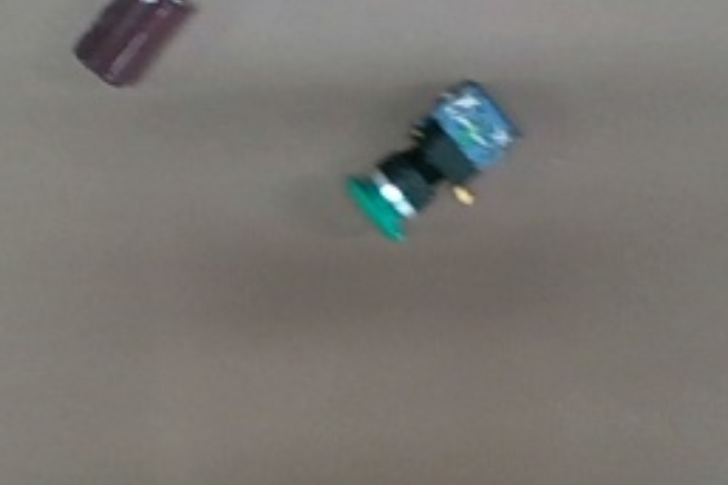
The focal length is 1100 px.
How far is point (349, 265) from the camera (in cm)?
53.6
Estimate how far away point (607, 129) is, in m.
0.522
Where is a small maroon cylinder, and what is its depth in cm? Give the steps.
Position in the image: (134, 24)
Edges: (108, 6), (163, 50)
Apparent span = √((163 − 108)² + (50 − 6)²) = 70 px
Actual span ≈ 3.2 cm
Depth = focal length × actual span / apparent span = 1100 × 3.2 / 70 = 50.3 cm
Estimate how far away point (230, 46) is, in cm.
52.2
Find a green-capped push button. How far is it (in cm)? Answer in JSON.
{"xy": [431, 163], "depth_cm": 50.3}
